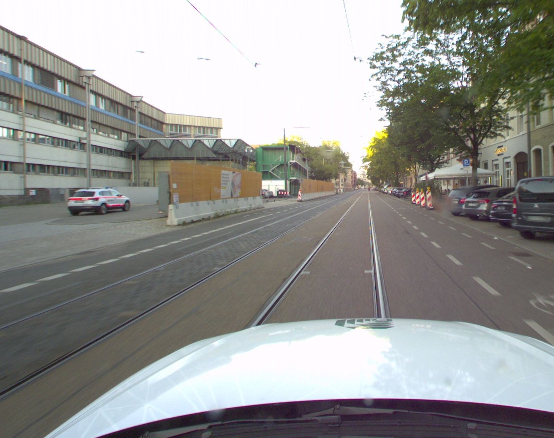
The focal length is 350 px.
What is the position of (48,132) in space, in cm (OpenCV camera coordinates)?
(-2265, -907, 4210)

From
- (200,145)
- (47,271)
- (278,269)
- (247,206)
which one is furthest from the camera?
(200,145)

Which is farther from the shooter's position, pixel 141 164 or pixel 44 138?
pixel 141 164

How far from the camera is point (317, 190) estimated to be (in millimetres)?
59198

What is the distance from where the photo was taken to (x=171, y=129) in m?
71.3

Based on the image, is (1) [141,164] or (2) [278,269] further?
(1) [141,164]

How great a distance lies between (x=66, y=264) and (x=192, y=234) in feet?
15.8

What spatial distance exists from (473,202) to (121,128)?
53145 millimetres

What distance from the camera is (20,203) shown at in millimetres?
35307

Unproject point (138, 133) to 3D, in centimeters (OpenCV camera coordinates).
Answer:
(-2070, -1355, 6062)

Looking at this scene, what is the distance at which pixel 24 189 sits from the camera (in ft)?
128

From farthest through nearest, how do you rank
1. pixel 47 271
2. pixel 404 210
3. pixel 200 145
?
1. pixel 200 145
2. pixel 404 210
3. pixel 47 271

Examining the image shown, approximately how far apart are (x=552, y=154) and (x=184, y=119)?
65425mm

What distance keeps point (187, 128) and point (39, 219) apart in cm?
5187

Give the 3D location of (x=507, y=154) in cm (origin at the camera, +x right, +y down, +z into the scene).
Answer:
(1711, -467, 2268)

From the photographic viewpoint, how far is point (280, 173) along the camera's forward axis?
61.9 meters

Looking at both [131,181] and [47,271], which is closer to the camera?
[47,271]

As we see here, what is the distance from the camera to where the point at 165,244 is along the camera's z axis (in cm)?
1199

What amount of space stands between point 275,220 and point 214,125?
60.0 meters

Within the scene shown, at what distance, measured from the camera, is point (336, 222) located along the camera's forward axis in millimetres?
15539

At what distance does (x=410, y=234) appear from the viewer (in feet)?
35.8

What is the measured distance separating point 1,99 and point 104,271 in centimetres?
3709

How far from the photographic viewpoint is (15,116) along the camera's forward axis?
3802cm
